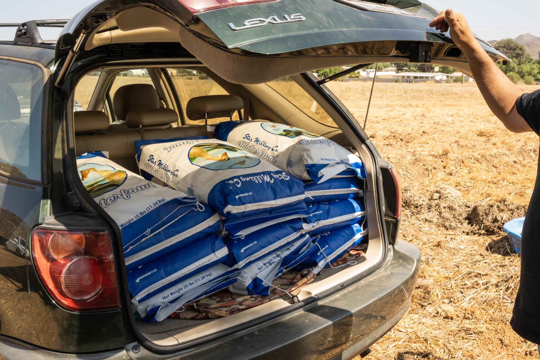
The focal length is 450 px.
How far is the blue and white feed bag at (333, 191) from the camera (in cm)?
275.4
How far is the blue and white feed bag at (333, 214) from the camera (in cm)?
269.7
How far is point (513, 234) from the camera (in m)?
3.79
